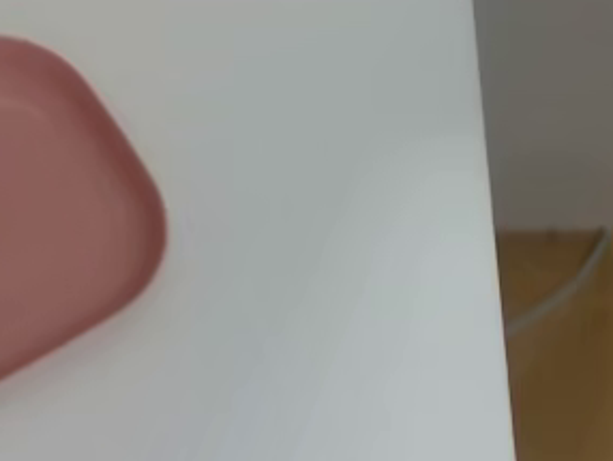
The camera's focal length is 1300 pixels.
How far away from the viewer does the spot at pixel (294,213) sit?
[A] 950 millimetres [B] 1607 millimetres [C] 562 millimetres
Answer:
[C] 562 millimetres
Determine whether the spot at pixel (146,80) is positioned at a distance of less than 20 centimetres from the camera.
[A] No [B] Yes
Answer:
[A] No
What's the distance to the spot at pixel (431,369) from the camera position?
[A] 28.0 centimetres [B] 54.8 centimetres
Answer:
[B] 54.8 centimetres
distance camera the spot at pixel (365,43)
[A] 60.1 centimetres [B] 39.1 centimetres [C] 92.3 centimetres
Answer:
[A] 60.1 centimetres
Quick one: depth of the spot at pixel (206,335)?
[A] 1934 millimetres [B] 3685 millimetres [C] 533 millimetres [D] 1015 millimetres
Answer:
[C] 533 millimetres
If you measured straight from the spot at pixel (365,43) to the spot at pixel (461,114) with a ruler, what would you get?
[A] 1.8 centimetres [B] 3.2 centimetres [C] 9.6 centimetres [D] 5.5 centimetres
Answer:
[D] 5.5 centimetres
